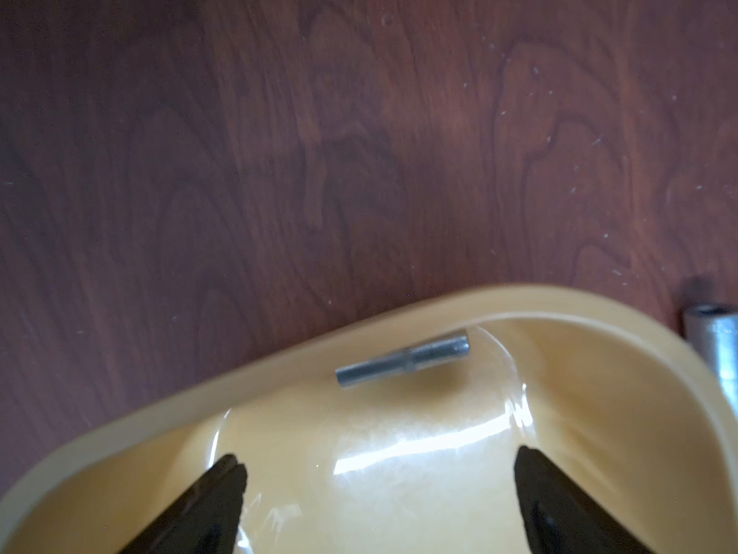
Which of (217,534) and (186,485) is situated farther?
(186,485)

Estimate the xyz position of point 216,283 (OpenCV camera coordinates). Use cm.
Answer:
(-5.9, 0.2, 12.5)

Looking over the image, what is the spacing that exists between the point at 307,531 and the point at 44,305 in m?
0.135

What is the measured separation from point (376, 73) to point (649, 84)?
4.07 inches

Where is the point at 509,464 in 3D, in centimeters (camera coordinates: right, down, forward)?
(5.9, 7.3, 12.5)

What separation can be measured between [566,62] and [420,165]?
64mm

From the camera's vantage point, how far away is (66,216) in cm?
12.4

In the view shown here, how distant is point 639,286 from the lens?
4.74 inches

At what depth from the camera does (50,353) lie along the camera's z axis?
0.129 metres

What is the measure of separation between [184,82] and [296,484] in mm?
152

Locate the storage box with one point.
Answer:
(571, 299)

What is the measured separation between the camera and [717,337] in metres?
0.108

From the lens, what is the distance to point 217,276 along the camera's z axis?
0.409ft

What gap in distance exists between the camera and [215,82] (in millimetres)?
118

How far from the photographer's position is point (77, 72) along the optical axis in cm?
11.9

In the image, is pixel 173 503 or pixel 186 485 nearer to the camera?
pixel 173 503

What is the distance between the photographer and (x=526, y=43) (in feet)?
0.373
